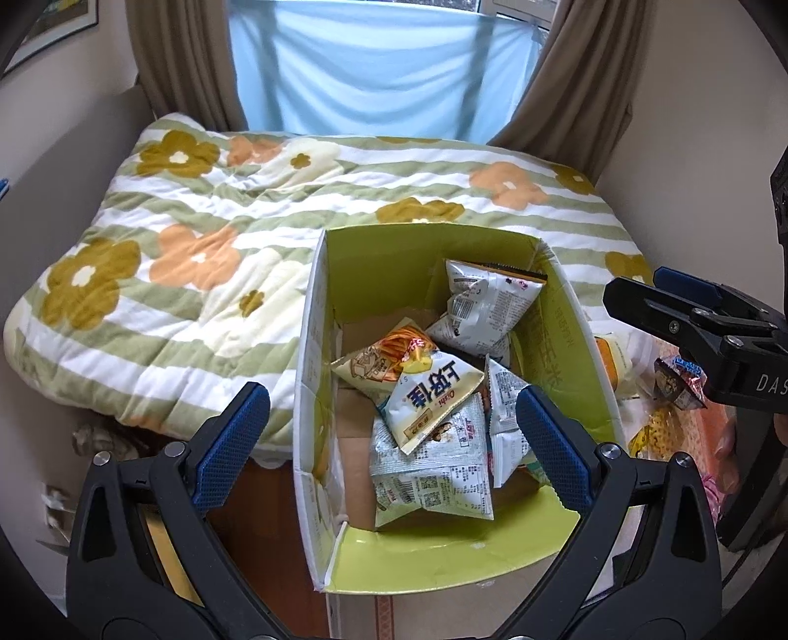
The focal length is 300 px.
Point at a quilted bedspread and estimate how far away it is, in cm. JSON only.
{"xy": [207, 256], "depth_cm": 64.4}
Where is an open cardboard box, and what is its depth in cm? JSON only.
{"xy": [394, 266], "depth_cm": 32.9}
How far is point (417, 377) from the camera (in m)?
0.258
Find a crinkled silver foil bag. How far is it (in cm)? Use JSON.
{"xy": [485, 305], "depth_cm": 30.2}
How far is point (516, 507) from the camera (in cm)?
23.7
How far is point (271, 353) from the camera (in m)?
0.515
